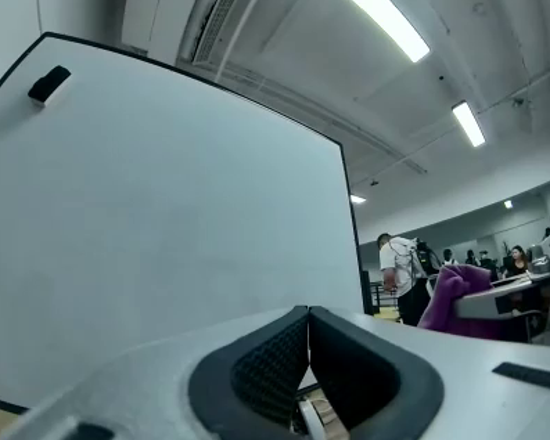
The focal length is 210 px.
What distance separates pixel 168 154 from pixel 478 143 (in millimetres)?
3715

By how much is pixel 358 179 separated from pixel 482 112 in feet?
9.031

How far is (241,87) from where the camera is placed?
90.50 inches

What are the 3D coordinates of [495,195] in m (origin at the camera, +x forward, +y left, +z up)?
(2.648, -4.085, 0.375)

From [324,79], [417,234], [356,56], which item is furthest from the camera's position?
[417,234]

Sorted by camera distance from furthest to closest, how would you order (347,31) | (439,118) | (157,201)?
1. (439,118)
2. (347,31)
3. (157,201)

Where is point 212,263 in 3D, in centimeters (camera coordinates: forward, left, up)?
(45.1, 13.6, -9.5)

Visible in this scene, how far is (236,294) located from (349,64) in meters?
2.634

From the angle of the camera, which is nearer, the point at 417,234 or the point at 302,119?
the point at 302,119

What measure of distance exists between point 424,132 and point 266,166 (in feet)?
12.055

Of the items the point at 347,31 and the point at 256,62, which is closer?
the point at 347,31

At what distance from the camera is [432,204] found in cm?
378.3

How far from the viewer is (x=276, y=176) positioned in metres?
0.616

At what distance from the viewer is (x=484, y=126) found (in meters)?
2.263

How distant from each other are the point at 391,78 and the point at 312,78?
1.014 metres

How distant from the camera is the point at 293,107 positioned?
2571 mm

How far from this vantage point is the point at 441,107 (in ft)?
7.512

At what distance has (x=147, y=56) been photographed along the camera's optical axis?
1349 mm

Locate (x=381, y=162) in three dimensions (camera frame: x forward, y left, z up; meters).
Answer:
(3.825, -2.170, 1.171)

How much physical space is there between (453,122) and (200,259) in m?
4.115

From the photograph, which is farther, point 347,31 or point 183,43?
point 347,31

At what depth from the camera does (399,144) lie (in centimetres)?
324.6

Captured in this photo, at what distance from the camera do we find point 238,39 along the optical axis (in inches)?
68.60
